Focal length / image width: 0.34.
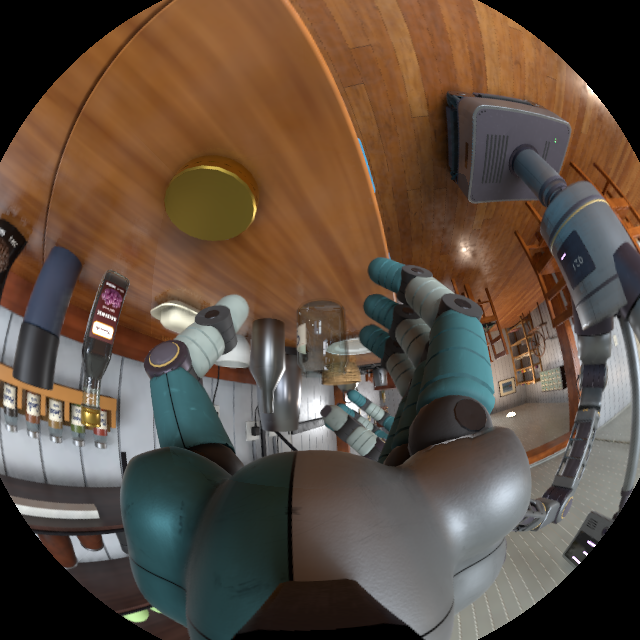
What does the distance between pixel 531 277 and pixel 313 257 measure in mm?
3296

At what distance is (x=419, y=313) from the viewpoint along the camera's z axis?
13.6 centimetres

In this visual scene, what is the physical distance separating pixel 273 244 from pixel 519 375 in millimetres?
6142

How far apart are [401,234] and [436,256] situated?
19.13 inches

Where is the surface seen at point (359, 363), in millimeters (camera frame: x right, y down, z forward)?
(169, 186, 896)

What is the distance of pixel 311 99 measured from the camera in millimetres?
79

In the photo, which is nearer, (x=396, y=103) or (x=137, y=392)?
(x=137, y=392)

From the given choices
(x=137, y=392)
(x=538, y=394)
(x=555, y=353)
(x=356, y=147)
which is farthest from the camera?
(x=538, y=394)

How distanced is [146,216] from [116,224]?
0.149 ft

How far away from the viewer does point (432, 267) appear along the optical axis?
5.881 ft

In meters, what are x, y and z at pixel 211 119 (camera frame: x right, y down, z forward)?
(-0.069, -0.127, 0.081)

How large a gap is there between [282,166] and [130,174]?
0.424 ft

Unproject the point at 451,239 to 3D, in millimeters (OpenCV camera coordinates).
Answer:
(1054, -645, 1416)

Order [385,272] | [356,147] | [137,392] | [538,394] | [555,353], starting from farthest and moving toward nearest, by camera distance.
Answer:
1. [538,394]
2. [555,353]
3. [137,392]
4. [385,272]
5. [356,147]

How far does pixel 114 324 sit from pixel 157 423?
0.228 m

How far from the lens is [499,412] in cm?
346.9

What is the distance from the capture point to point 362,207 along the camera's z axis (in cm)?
16.7

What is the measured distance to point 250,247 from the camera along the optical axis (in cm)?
20.8

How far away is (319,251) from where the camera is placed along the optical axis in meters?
0.223

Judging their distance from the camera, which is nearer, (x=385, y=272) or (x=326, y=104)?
(x=326, y=104)

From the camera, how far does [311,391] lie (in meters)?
1.409

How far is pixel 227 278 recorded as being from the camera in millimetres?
258

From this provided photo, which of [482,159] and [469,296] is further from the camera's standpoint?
[469,296]
